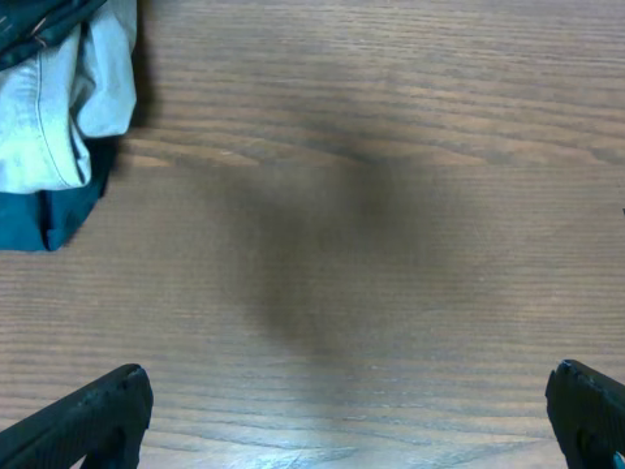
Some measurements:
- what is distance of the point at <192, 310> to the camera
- 0.271 meters
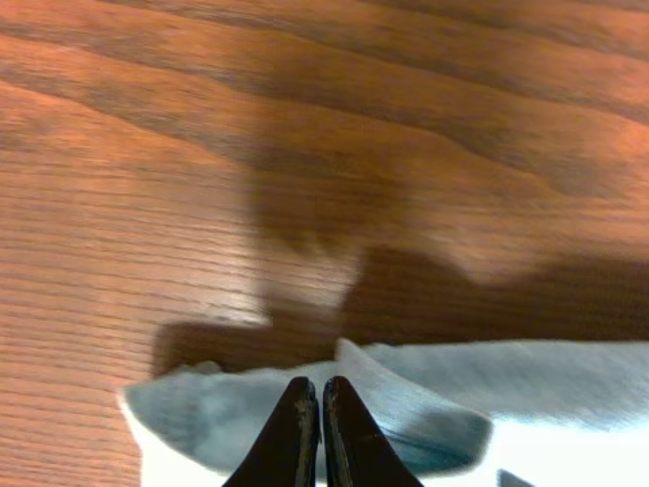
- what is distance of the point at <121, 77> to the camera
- 0.121 meters
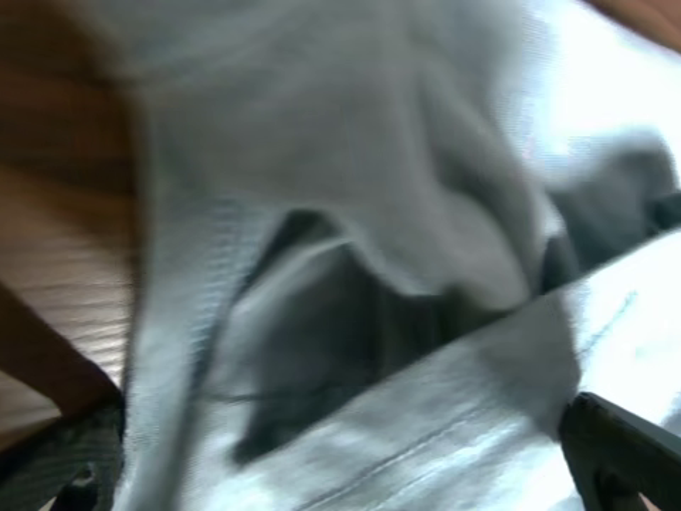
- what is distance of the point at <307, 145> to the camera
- 0.093 meters
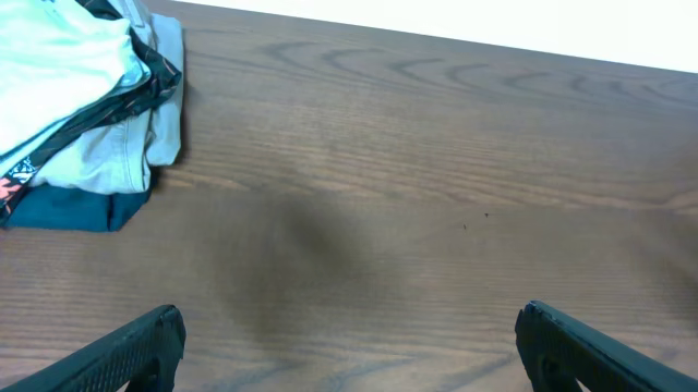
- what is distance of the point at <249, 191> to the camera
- 0.401 meters
